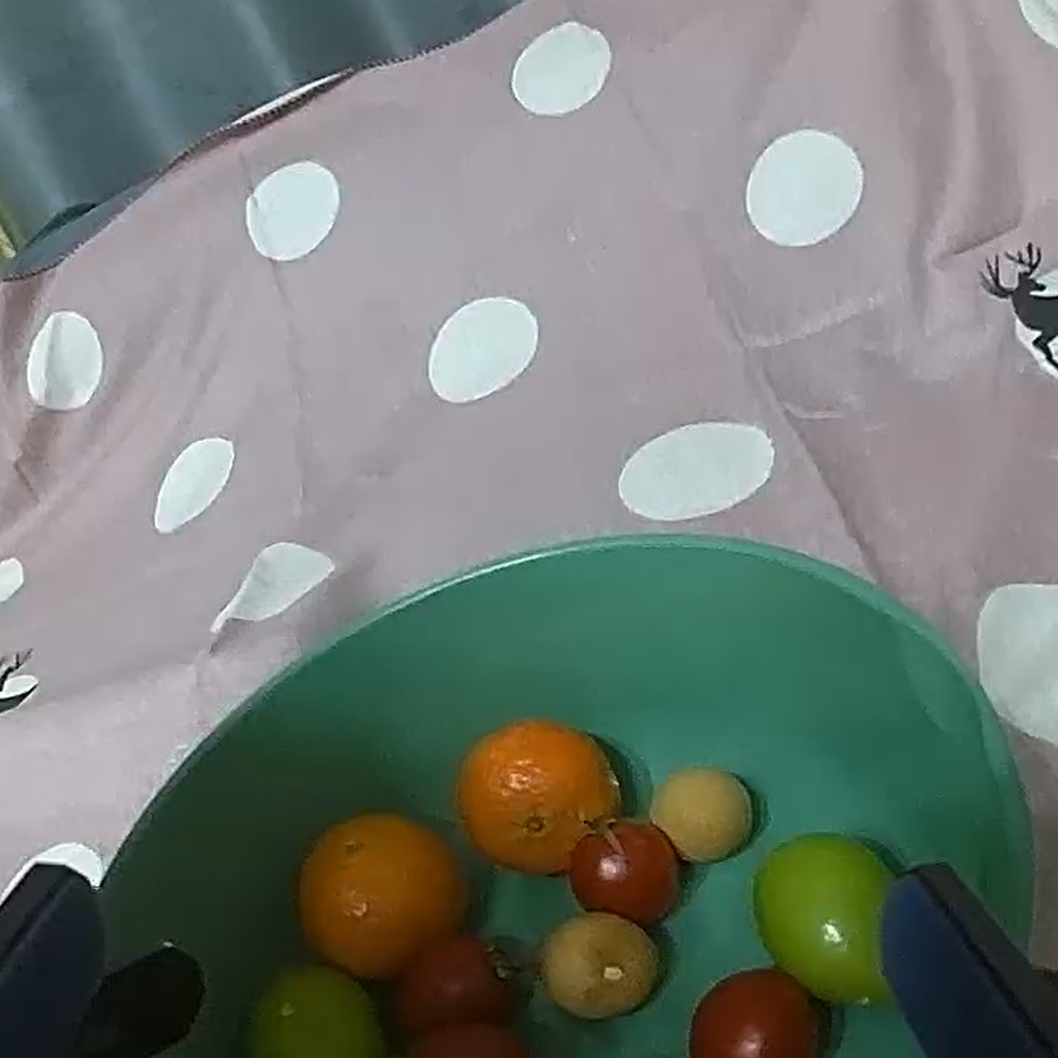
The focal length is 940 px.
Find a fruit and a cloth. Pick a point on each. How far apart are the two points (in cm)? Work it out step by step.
Fruit: at (383, 891), depth: about 23.3 cm
Cloth: at (803, 72), depth: about 43.8 cm
Difference in the image plane: about 42.0 cm
Depth difference = 43.8 - 23.3 = 20.5 cm
Straight-line distance = sqrt(difference in the image plane^2 + depth difference^2) = sqrt(42.0^2 + 20.5^2) = 46.7 cm
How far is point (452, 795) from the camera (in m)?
0.27
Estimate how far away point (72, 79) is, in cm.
85.1
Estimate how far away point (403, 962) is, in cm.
23.3
